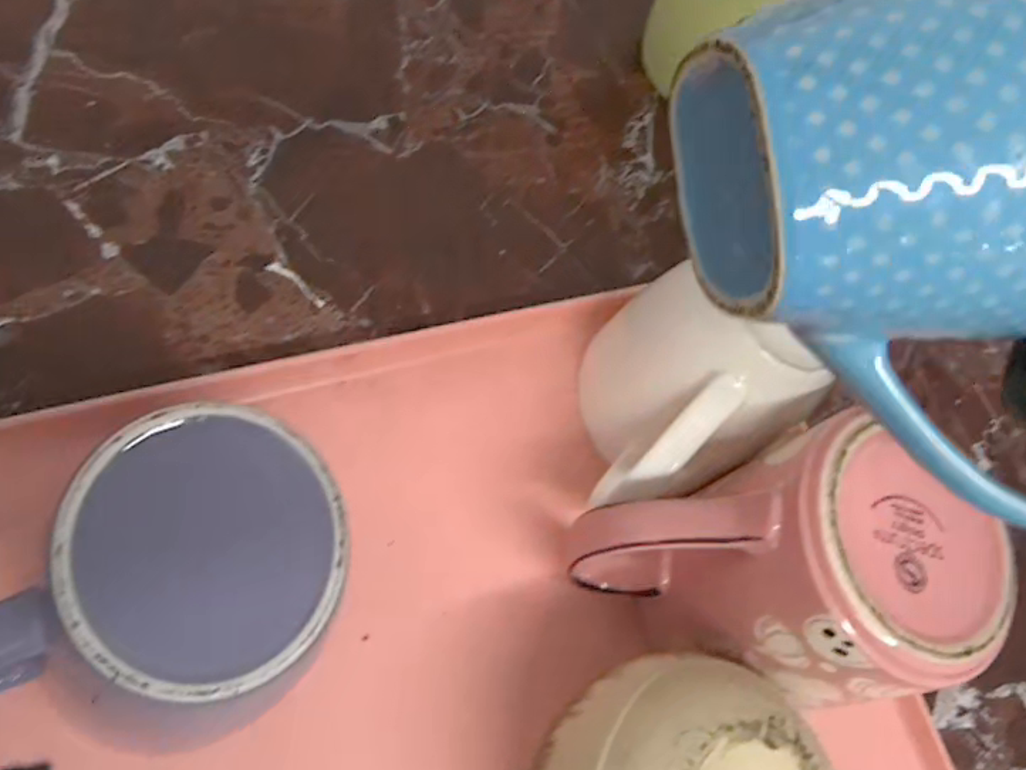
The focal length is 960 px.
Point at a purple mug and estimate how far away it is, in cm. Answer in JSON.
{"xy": [182, 604], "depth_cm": 24.4}
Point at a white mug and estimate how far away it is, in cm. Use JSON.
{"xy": [694, 380], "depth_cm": 35.1}
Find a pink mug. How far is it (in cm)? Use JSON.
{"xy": [827, 568], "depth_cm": 29.3}
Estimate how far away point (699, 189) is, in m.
0.185
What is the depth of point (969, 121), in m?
0.157
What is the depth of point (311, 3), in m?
0.451
